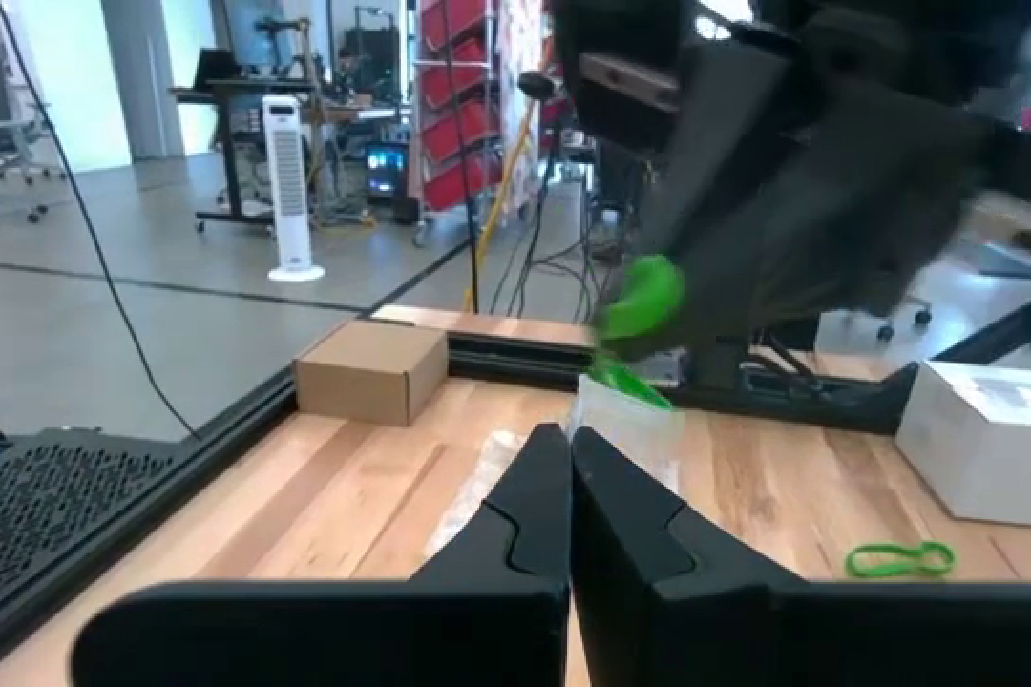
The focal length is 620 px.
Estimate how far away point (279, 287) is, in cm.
320.1
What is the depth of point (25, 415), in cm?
194.7
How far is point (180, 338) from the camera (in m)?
2.523
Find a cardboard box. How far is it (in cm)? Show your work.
Position in the image: (373, 371)
Opposite edges: (294, 363), (442, 380)
Apparent size = sqrt((442 - 294)**2 + (380 - 363)**2) = 149 px
Physical size ~ 13.3 cm
Distance from the camera = focal length * physical size / apparent size = 620 * 13.3 / 149 = 55.3 cm
